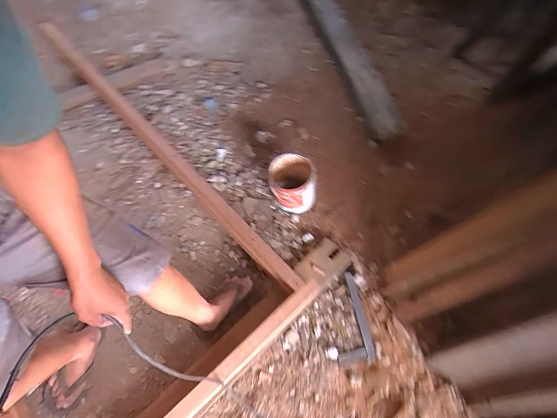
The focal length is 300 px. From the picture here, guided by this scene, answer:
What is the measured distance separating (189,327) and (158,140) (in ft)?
2.609

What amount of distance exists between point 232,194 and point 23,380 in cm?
87.6

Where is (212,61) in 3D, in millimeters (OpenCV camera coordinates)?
(-403, -900, 1832)

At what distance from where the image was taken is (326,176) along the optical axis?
134.1cm

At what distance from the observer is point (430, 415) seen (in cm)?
94.8

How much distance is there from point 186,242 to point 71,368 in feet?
1.745

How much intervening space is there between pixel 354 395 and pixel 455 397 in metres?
0.327

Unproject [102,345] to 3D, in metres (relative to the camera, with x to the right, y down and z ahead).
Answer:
(-0.606, 0.470, 1.034)

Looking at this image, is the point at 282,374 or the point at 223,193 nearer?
the point at 282,374

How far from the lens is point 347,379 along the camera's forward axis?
0.999m

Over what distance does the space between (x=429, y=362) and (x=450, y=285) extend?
30.6 centimetres

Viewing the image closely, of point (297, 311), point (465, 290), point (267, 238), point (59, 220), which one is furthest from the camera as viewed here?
point (267, 238)

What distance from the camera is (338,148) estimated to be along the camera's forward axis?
1.402m

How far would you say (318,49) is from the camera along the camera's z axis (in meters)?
1.712

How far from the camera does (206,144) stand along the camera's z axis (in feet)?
4.855

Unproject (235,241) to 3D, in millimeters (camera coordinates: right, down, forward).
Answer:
(-170, 129, 1199)

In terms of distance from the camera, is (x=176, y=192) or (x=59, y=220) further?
(x=176, y=192)

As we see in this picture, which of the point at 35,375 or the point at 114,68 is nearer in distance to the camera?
the point at 35,375

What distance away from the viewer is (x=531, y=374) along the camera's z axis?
2.505 ft

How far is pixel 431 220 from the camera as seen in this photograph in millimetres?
1243

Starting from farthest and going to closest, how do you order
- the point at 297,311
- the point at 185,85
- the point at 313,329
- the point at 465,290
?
1. the point at 185,85
2. the point at 313,329
3. the point at 297,311
4. the point at 465,290

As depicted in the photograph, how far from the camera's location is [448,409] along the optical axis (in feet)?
3.123

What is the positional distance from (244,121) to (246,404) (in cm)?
123.3
